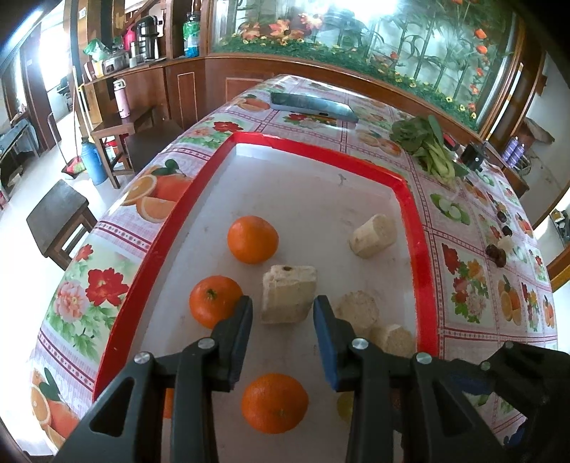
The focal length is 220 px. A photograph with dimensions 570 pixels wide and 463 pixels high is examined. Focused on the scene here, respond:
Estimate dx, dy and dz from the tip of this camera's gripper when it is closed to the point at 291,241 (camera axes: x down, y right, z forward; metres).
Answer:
(-0.038, 0.008, 0.046)

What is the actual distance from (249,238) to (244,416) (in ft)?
0.350

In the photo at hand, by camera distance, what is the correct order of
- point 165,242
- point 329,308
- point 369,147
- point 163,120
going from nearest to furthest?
point 329,308 < point 165,242 < point 369,147 < point 163,120

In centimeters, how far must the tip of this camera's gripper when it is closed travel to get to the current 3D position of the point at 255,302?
2.2

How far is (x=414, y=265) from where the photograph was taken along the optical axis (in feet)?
0.545

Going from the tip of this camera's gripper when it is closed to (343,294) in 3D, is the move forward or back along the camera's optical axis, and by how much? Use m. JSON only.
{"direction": "forward", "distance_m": 0.026}

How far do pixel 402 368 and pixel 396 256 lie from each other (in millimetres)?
139

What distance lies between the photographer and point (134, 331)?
10.9 centimetres

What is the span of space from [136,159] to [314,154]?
759 millimetres

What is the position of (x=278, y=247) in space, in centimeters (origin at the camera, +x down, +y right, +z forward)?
(0.2, -0.3, 17.1)

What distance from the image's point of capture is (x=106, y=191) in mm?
1125

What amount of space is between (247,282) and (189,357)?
3.40 inches

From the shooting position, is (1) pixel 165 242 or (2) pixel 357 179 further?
(2) pixel 357 179

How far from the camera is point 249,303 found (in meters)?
0.108

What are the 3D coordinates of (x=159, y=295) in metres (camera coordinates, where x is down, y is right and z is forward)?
(0.035, -0.086, 0.134)

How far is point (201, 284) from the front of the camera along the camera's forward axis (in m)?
0.120

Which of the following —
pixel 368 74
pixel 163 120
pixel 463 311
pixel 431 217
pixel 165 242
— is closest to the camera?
pixel 165 242

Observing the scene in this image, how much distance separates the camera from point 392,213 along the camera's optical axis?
0.704 ft

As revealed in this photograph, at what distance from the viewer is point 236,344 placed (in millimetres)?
78

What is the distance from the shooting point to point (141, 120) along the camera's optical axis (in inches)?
34.77

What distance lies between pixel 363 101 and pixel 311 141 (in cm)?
30.3

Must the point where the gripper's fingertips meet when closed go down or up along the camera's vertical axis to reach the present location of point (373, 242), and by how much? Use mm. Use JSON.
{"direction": "up", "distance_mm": 37}

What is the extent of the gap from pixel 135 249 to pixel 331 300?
0.158m

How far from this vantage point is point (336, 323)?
0.299 feet

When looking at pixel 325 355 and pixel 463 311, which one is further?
pixel 463 311

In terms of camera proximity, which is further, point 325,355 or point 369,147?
point 369,147

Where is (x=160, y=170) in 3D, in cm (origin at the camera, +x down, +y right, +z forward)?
(-7.8, -12.8, 19.5)
